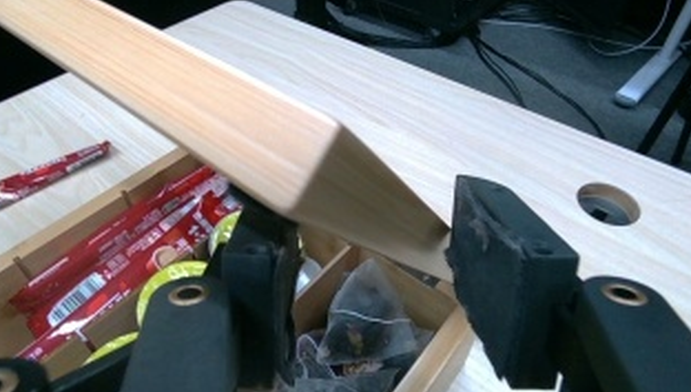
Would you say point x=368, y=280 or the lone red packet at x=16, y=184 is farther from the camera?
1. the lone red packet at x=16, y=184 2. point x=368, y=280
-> 1.
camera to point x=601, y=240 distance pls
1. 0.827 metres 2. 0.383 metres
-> 2.
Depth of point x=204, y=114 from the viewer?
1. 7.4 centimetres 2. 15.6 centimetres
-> 1.
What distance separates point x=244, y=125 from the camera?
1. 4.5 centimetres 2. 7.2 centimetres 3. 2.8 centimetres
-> 2.
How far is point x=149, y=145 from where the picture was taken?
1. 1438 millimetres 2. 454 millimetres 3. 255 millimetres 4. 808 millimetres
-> 2.
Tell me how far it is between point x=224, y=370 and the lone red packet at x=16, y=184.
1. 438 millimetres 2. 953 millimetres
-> 1.
